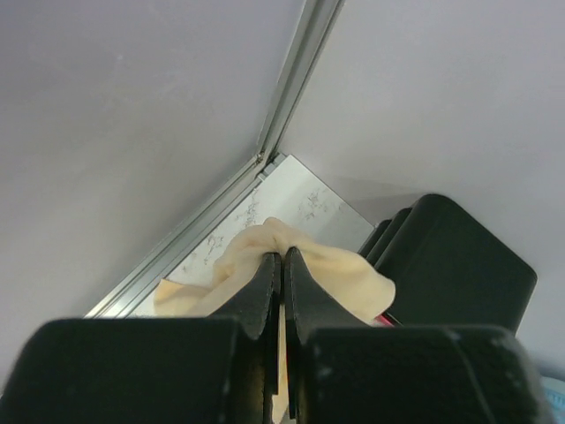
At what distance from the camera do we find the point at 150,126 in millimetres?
294

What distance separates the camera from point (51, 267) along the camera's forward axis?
1.074 ft

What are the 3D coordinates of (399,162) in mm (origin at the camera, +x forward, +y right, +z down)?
(483, 157, -70)

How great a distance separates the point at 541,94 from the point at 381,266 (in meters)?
0.24

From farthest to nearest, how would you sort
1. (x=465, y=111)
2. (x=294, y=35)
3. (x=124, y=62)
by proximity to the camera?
(x=294, y=35) → (x=465, y=111) → (x=124, y=62)

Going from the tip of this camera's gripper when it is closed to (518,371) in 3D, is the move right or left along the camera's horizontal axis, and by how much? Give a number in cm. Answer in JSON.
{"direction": "right", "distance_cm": 2.3}

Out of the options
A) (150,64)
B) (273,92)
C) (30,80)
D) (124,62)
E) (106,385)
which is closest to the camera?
(106,385)

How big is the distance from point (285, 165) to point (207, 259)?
22.0cm

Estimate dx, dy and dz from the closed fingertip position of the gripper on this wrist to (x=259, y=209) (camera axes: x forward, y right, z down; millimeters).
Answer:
(441, -47, -25)

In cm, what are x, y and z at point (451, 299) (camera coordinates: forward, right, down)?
(41.4, 19.8, 10.4)

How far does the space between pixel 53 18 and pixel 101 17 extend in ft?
0.08

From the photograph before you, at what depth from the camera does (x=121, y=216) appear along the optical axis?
14.77 inches

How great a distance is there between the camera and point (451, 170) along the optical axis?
1.427 feet

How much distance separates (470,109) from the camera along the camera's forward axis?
1.193 feet

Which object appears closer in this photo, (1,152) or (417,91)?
(1,152)

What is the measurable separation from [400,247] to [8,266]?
1.309 ft

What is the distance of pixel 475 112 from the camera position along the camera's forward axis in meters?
0.36

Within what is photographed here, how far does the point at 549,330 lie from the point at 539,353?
0.08 m

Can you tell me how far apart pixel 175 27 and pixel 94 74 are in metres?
0.06

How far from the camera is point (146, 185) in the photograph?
14.64 inches

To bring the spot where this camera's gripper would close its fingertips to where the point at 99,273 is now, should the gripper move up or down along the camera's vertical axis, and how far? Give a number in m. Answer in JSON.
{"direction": "down", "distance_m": 0.059}

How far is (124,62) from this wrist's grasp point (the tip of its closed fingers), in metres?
0.16

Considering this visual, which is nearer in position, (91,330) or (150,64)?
(91,330)

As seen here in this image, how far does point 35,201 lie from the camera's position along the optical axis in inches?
9.48

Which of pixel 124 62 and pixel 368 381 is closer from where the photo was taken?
pixel 368 381

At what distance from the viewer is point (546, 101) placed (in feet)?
1.02

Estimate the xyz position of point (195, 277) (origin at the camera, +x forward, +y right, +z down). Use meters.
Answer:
(0.527, -0.140, 0.098)
